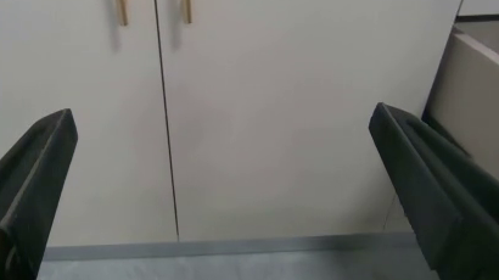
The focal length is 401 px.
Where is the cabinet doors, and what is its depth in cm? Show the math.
Location: (295, 58)
Edge pixels: (164, 76), (433, 76)
Size in pixels = 433 − 164 = 269 px
True size ≈ 35.3 cm
Distance from the camera = focal length × true size / size in pixels = 401 × 35.3 / 269 = 52.6 cm
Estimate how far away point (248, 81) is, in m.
0.52
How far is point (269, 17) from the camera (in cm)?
46.8
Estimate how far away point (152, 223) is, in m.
0.67
